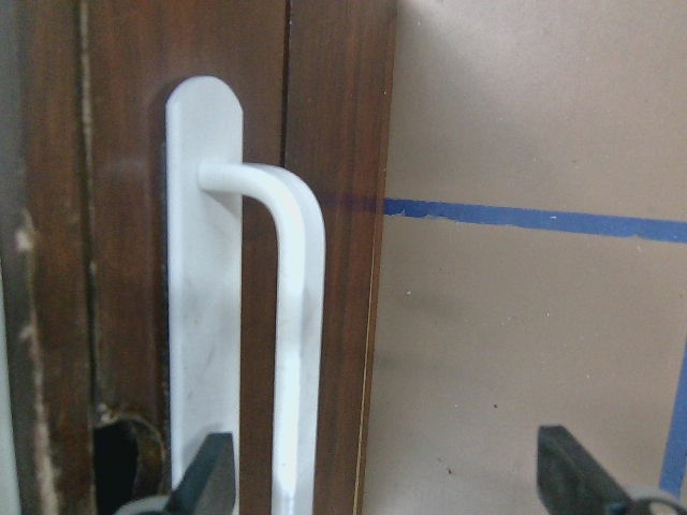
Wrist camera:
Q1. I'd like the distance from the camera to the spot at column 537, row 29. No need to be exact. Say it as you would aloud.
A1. two hundred forty millimetres

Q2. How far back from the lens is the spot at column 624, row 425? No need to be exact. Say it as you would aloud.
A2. two hundred fifty millimetres

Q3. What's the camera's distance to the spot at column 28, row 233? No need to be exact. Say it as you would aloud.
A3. ninety-four millimetres

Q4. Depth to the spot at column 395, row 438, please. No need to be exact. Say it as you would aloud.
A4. three hundred three millimetres

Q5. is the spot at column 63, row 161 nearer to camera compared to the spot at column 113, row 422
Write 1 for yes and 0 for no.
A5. 1

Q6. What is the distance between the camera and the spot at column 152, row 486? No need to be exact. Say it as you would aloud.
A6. one hundred thirty-three millimetres

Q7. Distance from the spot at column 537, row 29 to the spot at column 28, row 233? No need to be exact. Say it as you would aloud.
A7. two hundred thirty-six millimetres

